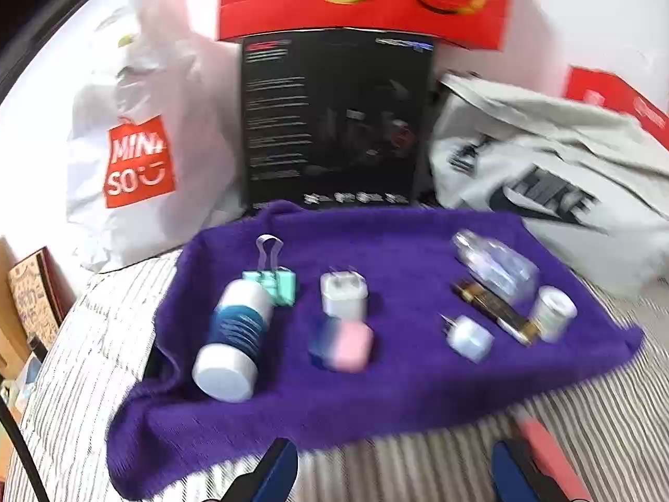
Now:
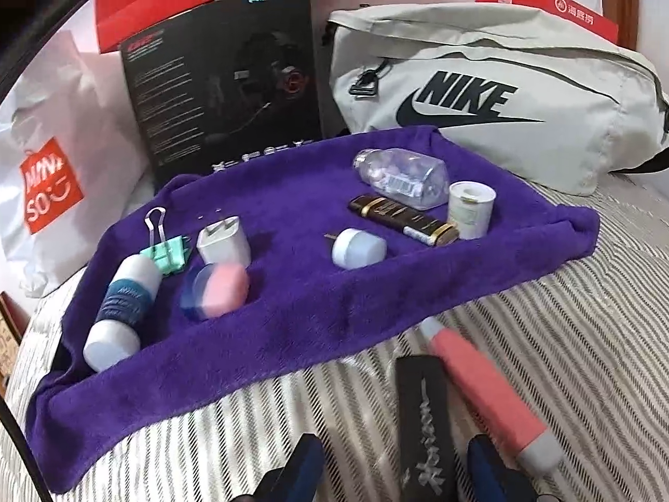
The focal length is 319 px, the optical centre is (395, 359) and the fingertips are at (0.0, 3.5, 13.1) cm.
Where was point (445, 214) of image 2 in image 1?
[528, 312]
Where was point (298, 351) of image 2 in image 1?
[425, 421]
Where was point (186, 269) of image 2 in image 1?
[295, 306]
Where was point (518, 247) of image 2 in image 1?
[588, 360]
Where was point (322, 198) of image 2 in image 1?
[423, 269]
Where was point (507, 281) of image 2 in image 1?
[571, 381]
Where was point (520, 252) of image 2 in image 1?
[588, 364]
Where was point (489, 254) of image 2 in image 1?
[572, 368]
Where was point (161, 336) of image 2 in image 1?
[278, 372]
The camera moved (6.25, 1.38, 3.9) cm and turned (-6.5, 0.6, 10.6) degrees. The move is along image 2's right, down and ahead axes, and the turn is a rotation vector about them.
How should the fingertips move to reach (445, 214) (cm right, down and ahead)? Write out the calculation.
Same point in image 1: (528, 312)
Lens distortion: too large to triangulate
Depth by eye ≈ 20.9 cm
Right of the camera ≈ 3.6 cm
Down from the camera ≈ -10.3 cm
Offset = (right, down, depth) − fingertips = (3.6, -10.3, 20.9) − (0.0, 3.5, 13.1) = (3.6, -13.8, 7.8) cm
Is that point where the fingertips would close? no
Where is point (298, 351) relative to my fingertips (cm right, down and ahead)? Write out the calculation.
Same point in image 1: (425, 421)
Lens distortion: small
Without the rotation = (425, 421) rotated by (6.5, -0.6, -10.6) degrees = (429, 378)
Disparity in x = 429 − 298 = 131 px
Pixels from centre = 429 − 395 = 34 px
Depth = (focal length × move right − pixels from centre × move ahead) / disparity = (319 × 6.25 − 34 × 3.9) / 131 = (1993.75 − 132.6) / 131 = 1861.15 / 131 = 14.2 cm
Right of the camera = (x − centre x) × depth / focal length = (298 − 395) × 14.2 / 319 = -4.3 cm
Down from the camera = (y − centre y) × depth / focal length = (351 − 359) × 14.2 / 319 = -0.4 cm
Offset = (right, down, depth) − fingertips = (-4.3, -0.4, 14.2) − (0.0, 3.5, 13.1) = (-4.3, -3.9, 1.1) cm
Is that point where the fingertips would close? no
